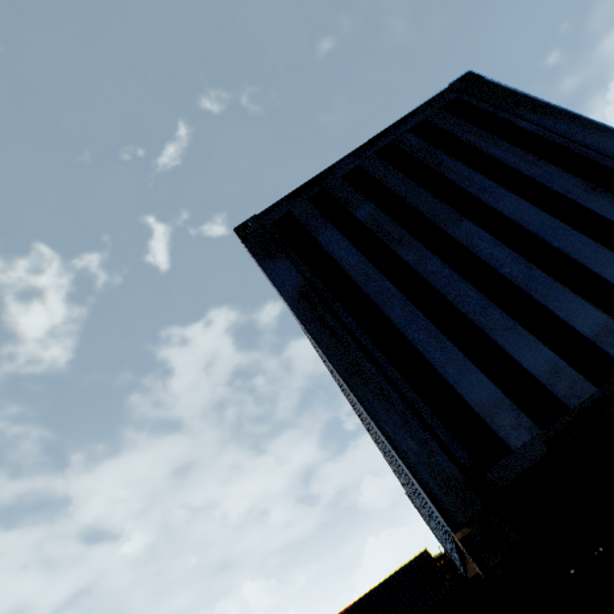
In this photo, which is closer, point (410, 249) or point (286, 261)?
point (410, 249)

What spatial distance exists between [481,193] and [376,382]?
5.37ft

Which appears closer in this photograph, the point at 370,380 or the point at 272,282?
the point at 370,380

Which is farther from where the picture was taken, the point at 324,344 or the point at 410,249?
the point at 410,249

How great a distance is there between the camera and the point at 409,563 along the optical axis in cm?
2414

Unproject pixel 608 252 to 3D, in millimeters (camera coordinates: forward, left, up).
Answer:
(2518, -1797, 325)

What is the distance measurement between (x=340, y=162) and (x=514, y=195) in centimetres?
149

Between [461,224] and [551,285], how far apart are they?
74 centimetres

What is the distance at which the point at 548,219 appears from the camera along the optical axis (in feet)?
9.10

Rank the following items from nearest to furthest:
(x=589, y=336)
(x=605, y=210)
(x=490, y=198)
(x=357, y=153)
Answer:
(x=589, y=336)
(x=605, y=210)
(x=490, y=198)
(x=357, y=153)

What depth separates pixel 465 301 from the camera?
8.66ft

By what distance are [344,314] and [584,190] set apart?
1783mm

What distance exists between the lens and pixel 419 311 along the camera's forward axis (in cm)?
270

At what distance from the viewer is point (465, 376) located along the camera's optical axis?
2.38 m

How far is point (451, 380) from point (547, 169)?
176 centimetres

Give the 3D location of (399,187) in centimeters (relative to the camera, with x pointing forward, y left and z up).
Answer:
(337, -74, 95)

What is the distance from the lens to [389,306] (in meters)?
2.79

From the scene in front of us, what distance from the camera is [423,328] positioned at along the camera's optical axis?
2.63m

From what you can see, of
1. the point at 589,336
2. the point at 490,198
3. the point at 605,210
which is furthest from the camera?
the point at 490,198

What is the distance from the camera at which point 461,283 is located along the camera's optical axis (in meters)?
2.72

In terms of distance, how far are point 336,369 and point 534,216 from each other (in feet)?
5.47

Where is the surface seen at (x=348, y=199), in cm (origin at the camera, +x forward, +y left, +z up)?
(348, -35, 88)

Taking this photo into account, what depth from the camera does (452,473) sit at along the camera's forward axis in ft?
6.93
